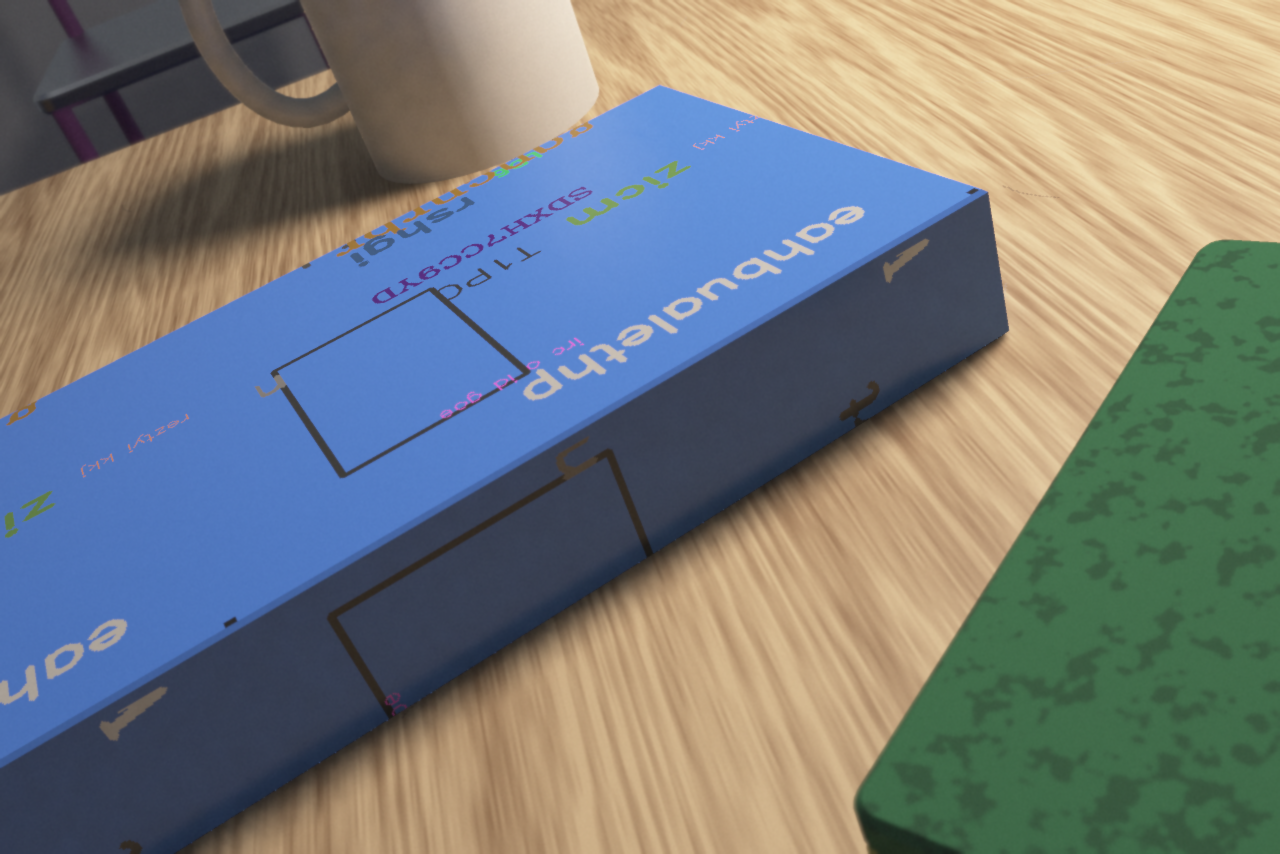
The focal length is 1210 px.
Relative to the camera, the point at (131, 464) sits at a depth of twenty-three centimetres.
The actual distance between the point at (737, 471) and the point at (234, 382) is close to eleven centimetres.
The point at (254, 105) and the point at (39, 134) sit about two hundred eighty-two centimetres from each other.
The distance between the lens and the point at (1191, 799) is eleven centimetres.
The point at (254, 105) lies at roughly forty-one centimetres from the camera.
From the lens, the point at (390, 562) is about nineteen centimetres away.
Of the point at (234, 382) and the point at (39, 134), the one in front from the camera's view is the point at (234, 382).
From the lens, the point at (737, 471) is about twenty-two centimetres away.
